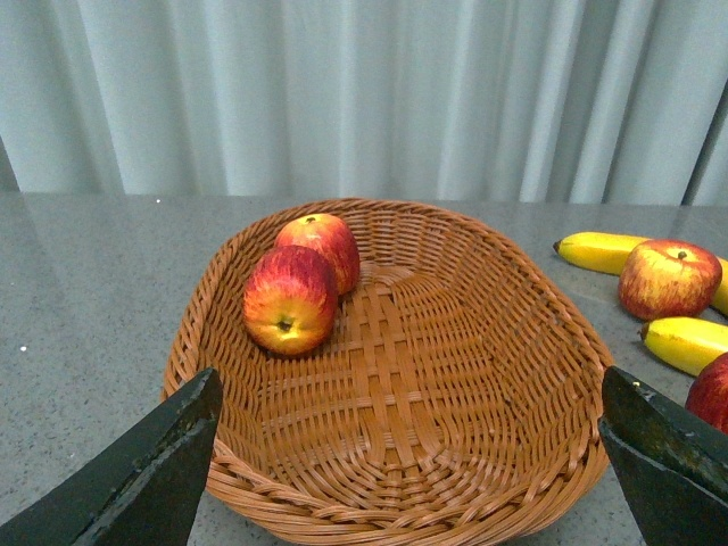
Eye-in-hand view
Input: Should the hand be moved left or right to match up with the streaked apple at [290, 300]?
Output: Left
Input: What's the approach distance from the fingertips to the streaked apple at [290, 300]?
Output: 16.9 centimeters
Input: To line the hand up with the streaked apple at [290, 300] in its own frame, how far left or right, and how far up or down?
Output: Left by 5.5 centimeters; down by 8.9 centimeters
